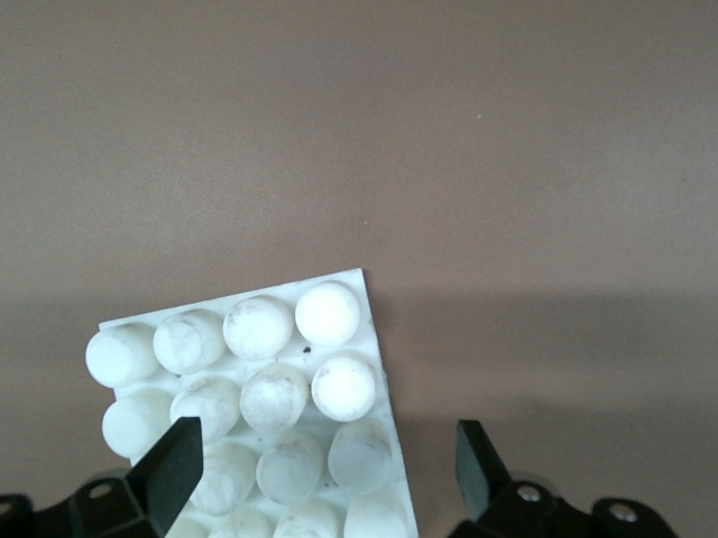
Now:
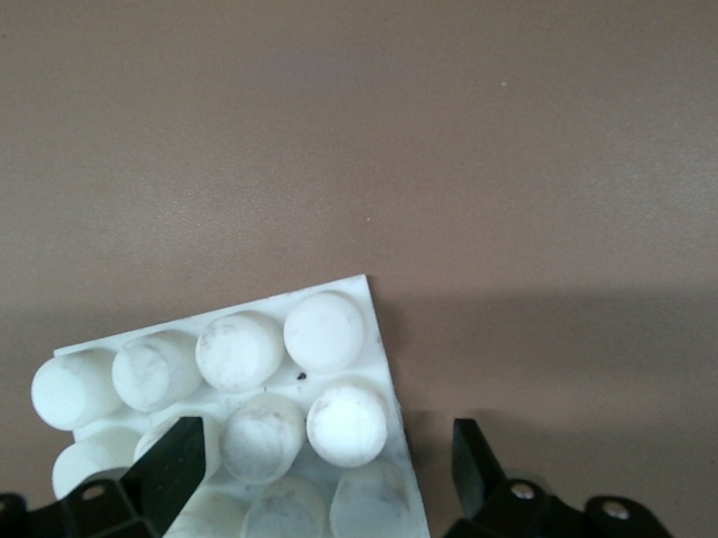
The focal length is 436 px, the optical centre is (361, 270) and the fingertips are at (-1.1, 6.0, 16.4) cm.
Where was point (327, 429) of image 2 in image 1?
[328, 390]
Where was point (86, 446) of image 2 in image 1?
[131, 401]
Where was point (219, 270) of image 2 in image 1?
[240, 261]
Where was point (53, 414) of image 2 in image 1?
[105, 374]
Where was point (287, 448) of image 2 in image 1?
[296, 405]
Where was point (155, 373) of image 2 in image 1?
[190, 343]
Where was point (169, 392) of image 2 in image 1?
[201, 359]
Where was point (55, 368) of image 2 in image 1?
[106, 337]
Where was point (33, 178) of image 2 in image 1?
[80, 177]
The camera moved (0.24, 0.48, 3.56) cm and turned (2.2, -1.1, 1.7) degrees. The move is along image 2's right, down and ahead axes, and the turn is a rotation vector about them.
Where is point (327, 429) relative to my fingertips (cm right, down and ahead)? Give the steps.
Match in image 1: (328, 390)
Lens distortion: small
Without the rotation = (328, 390) rotated by (-2.2, 1.1, -1.7) degrees = (340, 409)
Shift in y = 409 − 429 = -20 px
Pixels from centre = 409 − 270 = 139 px
Depth = (focal length × move down − pixels from centre × move ahead) / shift = (436 × 0.48 − 139 × 3.56) / (-20) = (209.28 − 494.84) / (-20) = -285.56 / (-20) = 14.3 cm
Right of the camera = (x − centre x) × depth / focal length = (327 − 361) × 14.3 / 436 = -1.1 cm
Down from the camera = (y − centre y) × depth / focal length = (429 − 270) × 14.3 / 436 = 5.2 cm
Offset = (right, down, depth) − fingertips = (-1.1, 5.2, 14.3) − (-1.1, 6.0, 16.4) = (0.0, -0.8, -2.1) cm
Between the fingers? yes
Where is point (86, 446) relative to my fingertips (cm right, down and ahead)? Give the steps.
Match in image 1: (131, 401)
Lens distortion: small
Without the rotation = (131, 401) rotated by (-2.2, 1.1, -1.7) degrees = (143, 425)
Shift in x = 143 − 86 = 57 px
Pixels from centre = 143 − 361 = -218 px
Depth = (focal length × move right − pixels from centre × move ahead) / shift = (436 × 0.24 − (-218) × 3.56) / 57 = (104.64 − (-776.08)) / 57 = 880.72 / 57 = 15.5 cm
Right of the camera ≈ -9.9 cm
Down from the camera ≈ 6.4 cm
Offset = (right, down, depth) − fingertips = (-9.9, 6.4, 15.5) − (-1.1, 6.0, 16.4) = (-8.8, 0.4, -0.9) cm
Between the fingers? no
